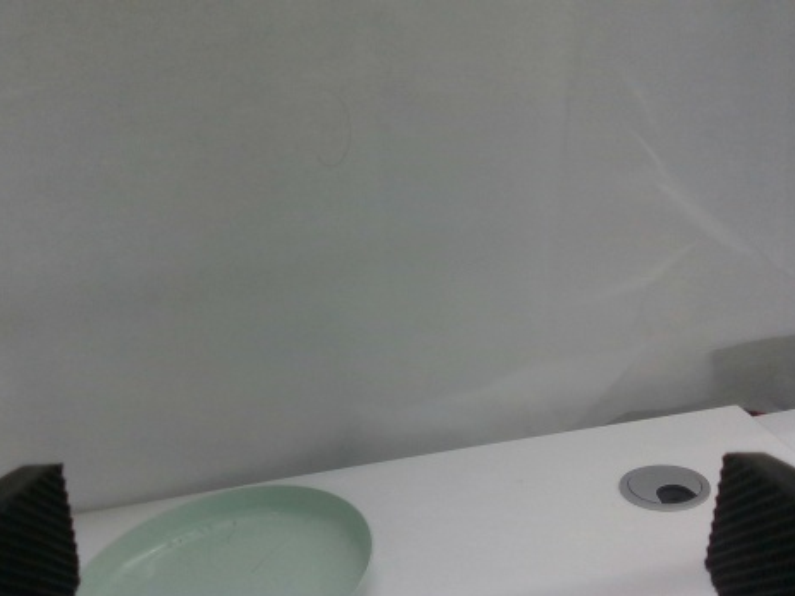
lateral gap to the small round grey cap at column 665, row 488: Right: 190 mm
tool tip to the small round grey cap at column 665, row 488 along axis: 340 mm
